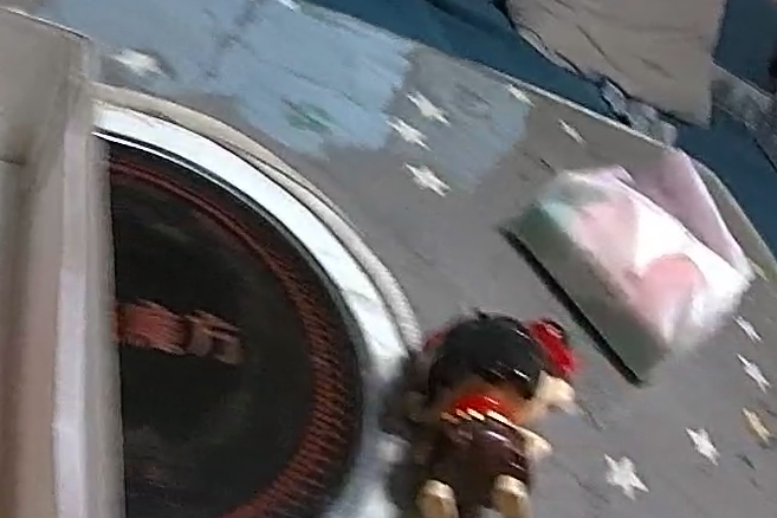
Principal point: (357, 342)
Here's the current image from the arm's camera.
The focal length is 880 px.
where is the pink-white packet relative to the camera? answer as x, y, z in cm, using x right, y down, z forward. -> 15.3, -6.2, 47.2
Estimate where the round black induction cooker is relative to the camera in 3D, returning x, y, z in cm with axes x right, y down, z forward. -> -5.1, 0.3, 34.9
